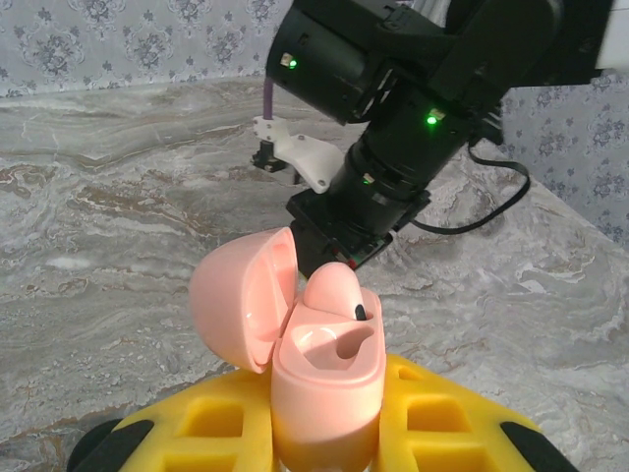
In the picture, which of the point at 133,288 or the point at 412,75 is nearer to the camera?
the point at 412,75

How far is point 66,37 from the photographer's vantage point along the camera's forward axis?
464 millimetres

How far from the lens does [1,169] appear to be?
1.247 ft

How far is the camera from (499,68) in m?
0.172

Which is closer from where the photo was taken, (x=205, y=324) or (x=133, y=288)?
(x=205, y=324)

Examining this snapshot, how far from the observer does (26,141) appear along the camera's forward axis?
0.412 meters

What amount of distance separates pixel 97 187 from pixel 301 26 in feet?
0.971

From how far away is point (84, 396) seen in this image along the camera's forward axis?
0.893ft

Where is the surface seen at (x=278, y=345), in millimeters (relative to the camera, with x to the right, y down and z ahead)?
(-8, 20, 71)

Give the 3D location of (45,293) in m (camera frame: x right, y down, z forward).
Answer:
(-0.224, 0.047, 0.312)

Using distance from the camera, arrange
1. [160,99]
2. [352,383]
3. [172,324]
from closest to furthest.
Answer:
[352,383]
[172,324]
[160,99]

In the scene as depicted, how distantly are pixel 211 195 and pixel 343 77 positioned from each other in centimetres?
25.8

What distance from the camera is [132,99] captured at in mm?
506

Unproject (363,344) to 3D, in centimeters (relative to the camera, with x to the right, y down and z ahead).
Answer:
(0.8, 2.1, 7.5)

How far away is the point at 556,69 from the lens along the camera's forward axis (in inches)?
6.84

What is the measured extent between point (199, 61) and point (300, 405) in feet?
2.069

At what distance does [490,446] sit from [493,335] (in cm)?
39.1

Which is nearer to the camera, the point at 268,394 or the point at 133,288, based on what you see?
the point at 268,394

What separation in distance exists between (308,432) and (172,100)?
55.2cm

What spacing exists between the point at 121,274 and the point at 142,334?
2.48 inches

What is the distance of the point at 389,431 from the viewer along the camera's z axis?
0.062 metres

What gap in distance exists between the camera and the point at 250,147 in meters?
0.505

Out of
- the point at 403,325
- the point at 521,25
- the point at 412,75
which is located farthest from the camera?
the point at 403,325
